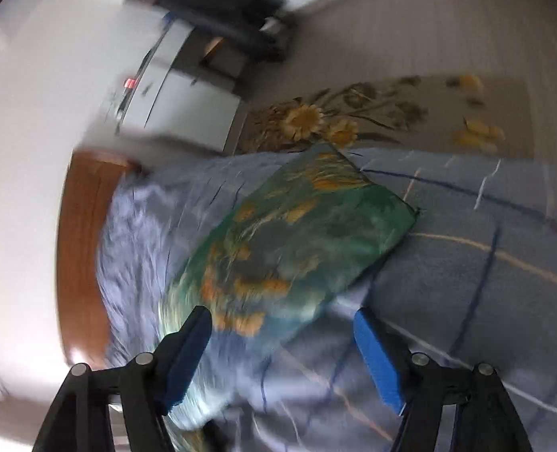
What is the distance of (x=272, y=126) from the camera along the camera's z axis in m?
1.25

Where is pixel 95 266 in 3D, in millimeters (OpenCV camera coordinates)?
(-1419, 285, 1492)

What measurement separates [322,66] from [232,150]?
82.2 centimetres

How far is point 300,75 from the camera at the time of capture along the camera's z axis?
1169 mm

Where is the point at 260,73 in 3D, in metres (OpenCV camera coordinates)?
(-0.144, -1.173, 1.615)

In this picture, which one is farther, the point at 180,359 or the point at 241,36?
the point at 241,36

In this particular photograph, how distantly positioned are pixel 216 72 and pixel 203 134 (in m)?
0.65

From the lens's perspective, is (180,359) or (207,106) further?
(207,106)

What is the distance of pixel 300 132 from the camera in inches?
40.12

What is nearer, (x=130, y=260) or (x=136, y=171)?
(x=130, y=260)

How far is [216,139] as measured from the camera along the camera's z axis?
5.000 ft

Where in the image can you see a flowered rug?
(366,118)

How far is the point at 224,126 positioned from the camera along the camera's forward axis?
153.5 cm

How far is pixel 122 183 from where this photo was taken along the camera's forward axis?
4.908ft

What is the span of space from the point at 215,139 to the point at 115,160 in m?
0.80

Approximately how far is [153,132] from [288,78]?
884mm

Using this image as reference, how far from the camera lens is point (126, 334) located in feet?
4.02

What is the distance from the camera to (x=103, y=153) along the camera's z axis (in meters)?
1.44
